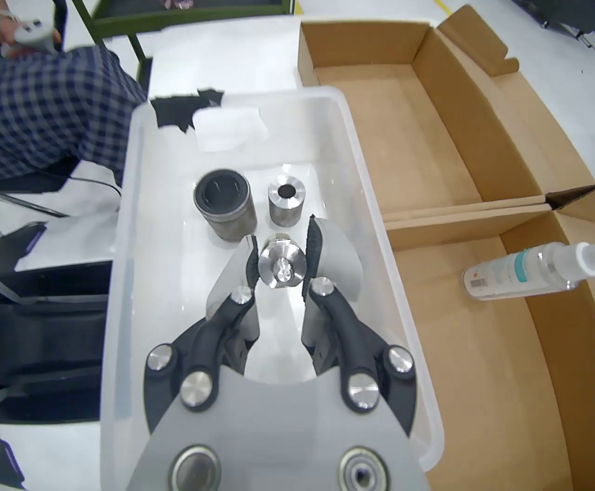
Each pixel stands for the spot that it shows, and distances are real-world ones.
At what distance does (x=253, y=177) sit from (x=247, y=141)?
50mm

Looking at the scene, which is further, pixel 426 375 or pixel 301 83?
pixel 301 83

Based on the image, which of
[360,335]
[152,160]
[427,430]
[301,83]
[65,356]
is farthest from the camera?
[65,356]

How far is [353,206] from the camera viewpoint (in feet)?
0.649

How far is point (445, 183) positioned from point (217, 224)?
29.8 centimetres

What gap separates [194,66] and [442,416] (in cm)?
58.5

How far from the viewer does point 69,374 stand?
452mm

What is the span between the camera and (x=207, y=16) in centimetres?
67.3

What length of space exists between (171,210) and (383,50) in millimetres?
417

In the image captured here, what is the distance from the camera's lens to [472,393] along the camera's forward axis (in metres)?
0.210

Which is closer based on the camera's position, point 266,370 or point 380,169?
point 266,370

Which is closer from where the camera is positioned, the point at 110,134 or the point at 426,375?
the point at 426,375

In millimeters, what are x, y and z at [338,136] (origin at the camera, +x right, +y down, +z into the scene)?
(47, -99, 216)

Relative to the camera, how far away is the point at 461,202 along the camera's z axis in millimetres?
282

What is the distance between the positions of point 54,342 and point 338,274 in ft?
2.254

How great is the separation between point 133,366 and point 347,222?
8.01 inches

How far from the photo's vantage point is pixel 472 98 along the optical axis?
0.278m

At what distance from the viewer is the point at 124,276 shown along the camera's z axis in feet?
0.485

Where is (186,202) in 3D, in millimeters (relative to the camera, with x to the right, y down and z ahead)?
(-128, -43, 274)

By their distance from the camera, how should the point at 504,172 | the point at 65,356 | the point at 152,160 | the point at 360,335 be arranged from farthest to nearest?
the point at 65,356 > the point at 504,172 > the point at 152,160 > the point at 360,335

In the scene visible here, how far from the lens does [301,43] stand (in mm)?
308

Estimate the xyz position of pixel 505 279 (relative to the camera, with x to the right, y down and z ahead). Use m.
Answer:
(0.200, 0.038, 0.191)

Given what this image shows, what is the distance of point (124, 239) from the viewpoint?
0.154 metres
